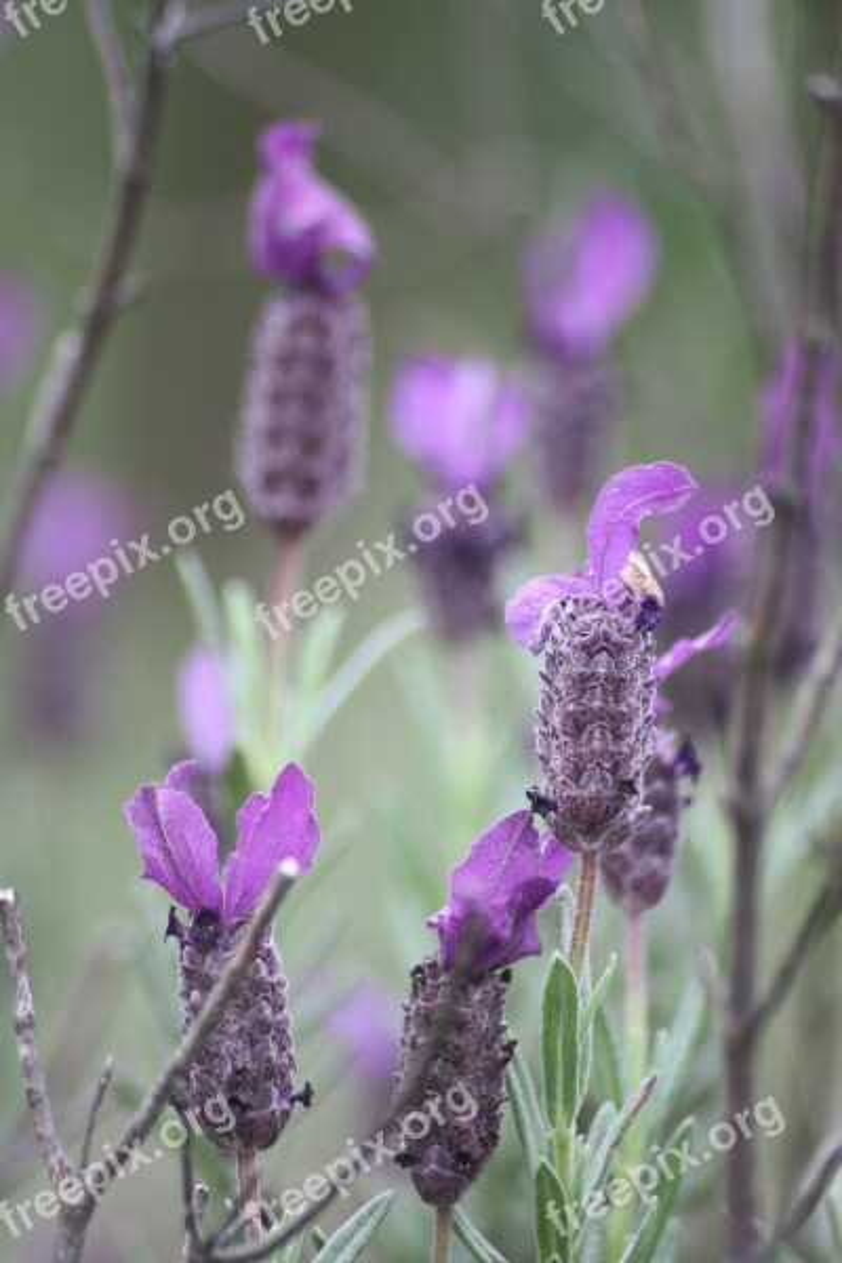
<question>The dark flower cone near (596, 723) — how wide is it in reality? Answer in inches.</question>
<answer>0.4 inches.</answer>
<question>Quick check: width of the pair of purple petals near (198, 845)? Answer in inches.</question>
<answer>0.6 inches.</answer>
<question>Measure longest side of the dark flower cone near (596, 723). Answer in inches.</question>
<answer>0.9 inches.</answer>
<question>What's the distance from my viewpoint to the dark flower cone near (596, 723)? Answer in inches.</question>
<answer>9.8 inches.</answer>
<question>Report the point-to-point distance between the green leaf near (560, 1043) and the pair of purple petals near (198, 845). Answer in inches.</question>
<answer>1.5 inches.</answer>
